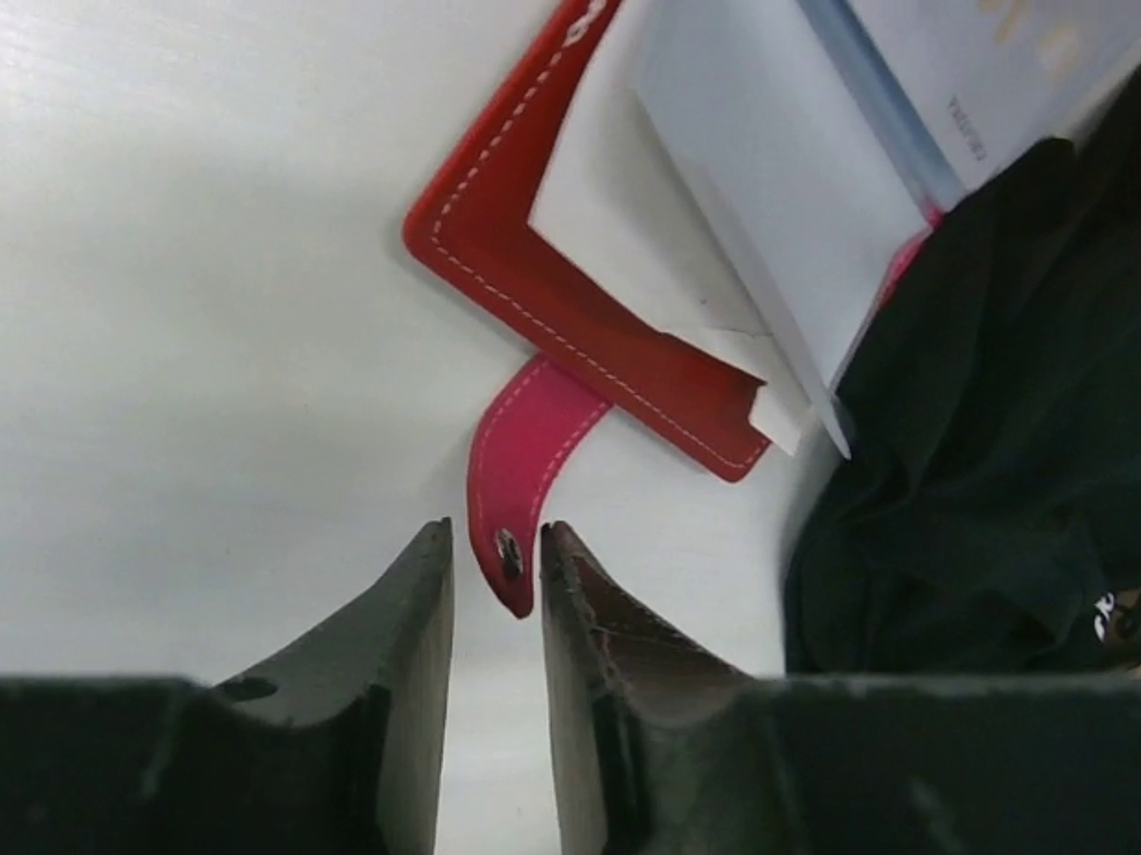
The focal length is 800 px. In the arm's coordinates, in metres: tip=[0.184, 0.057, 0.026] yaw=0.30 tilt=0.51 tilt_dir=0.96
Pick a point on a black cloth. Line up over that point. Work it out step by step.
Black cloth: at (1064, 471)
Spot straight below the gripper: (461, 486)
Error right in the image ≈ 0.146 m
Error up in the image ≈ -0.017 m
Image right, in the arm's axes = (cos(yaw), sin(yaw)) = (cos(0.30), sin(0.30)) = (0.955, 0.296)
Image up, in the arm's axes = (-sin(yaw), cos(yaw)) = (-0.296, 0.955)
Move = error right × image right + error up × image up = 0.146 × (0.955, 0.296) + (-0.017) × (-0.296, 0.955) = (0.144, 0.027) m
Target = tip + move = (0.184, 0.057) + (0.144, 0.027) = (0.328, 0.084) m
Length of the move = √(0.144² + 0.027²) = 0.147 m
Lined up already (within 0.02 m)? 0.147 ≥ 0.02, so no
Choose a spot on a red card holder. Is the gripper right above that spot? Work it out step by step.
Red card holder: at (684, 392)
Spot straight below the gripper: (461, 486)
Error right in the image ≈ 0.048 m
Error up in the image ≈ 0.013 m
Image right, in the arm's axes = (cos(yaw), sin(yaw)) = (cos(0.30), sin(0.30)) = (0.955, 0.296)
Image up, in the arm's axes = (-sin(yaw), cos(yaw)) = (-0.296, 0.955)
Move = error right × image right + error up × image up = 0.048 × (0.955, 0.296) + 0.013 × (-0.296, 0.955) = (0.042, 0.027) m
Target = tip + move = (0.184, 0.057) + (0.042, 0.027) = (0.226, 0.084) m
Length of the move = √(0.042² + 0.027²) = 0.050 m
Lined up (within 0.02 m)? 0.050 ≥ 0.02, so no
